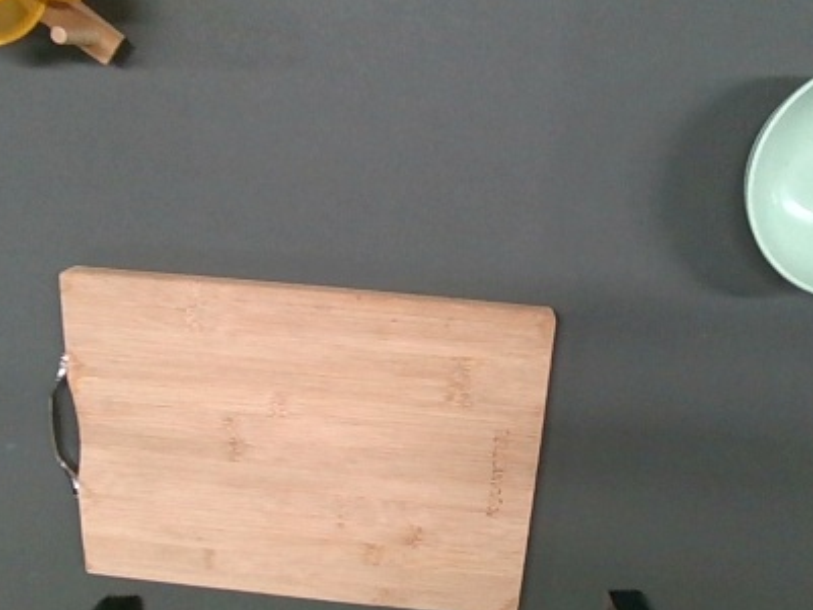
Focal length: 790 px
Width across the wooden board seen at (288, 438), please. Tell me briefly.
The wooden board seen at (288, 438) is approximately 32.4 cm in width.
